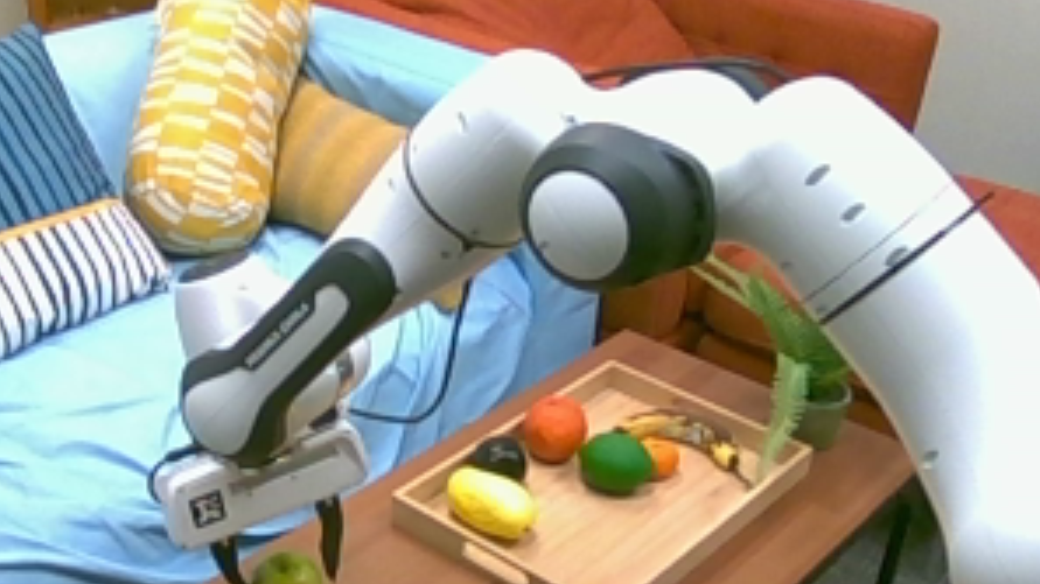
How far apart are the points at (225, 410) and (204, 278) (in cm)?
14.8
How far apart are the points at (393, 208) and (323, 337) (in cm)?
11.0
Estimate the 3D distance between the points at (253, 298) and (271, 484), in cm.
19.7
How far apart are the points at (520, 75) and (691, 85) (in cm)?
11.2
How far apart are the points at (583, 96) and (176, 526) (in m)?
0.565
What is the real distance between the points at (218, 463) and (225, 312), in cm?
15.2
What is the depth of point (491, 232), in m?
0.973
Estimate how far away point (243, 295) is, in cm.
118.5
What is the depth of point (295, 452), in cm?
129.8
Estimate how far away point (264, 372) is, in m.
1.072
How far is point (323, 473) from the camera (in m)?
1.321
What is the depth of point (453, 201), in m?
0.960
